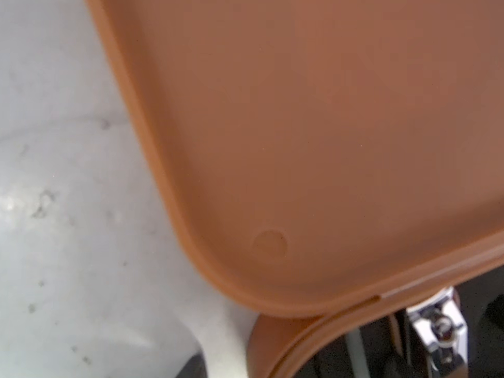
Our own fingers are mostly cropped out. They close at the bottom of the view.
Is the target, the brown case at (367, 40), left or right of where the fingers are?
right

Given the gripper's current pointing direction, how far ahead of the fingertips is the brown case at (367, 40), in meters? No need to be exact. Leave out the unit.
0.01

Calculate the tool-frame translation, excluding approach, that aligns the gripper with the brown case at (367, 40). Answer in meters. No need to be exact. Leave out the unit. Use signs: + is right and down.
[0.01, -0.08]

